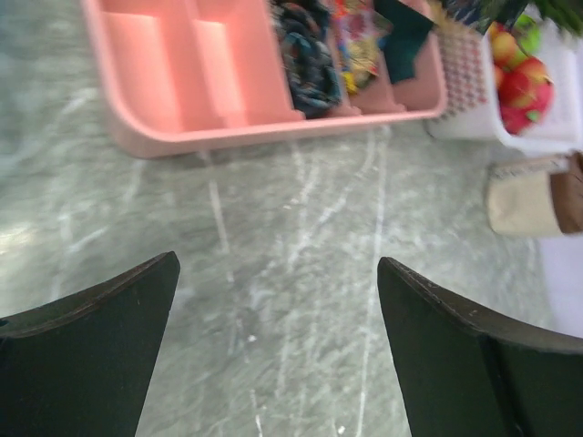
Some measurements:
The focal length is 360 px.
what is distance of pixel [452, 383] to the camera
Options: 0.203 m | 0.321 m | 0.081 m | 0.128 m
0.081 m
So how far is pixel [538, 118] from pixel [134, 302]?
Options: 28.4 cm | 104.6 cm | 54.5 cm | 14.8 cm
54.5 cm
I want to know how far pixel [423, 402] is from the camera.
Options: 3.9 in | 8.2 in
3.9 in
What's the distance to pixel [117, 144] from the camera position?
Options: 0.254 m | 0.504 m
0.254 m
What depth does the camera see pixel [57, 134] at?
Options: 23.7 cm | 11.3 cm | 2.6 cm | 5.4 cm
23.7 cm
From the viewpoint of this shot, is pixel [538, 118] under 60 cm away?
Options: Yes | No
Yes
